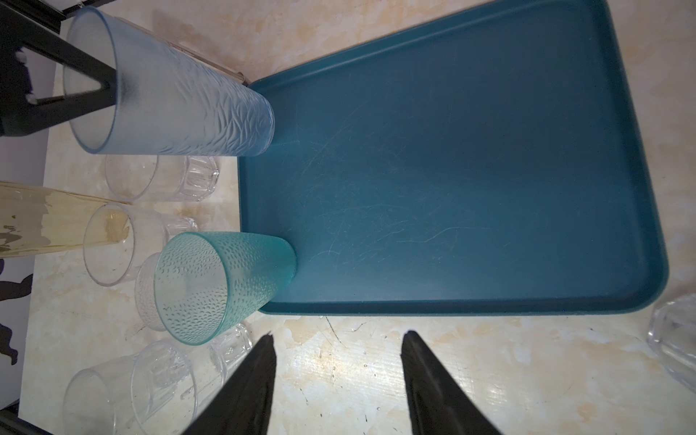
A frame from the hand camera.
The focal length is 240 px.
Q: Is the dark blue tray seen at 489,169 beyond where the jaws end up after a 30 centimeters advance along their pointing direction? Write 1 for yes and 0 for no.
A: 0
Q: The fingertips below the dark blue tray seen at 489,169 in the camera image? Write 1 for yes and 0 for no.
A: 1
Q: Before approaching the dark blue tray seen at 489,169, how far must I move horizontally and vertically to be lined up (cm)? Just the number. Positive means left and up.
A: (-14.3, +1.6)
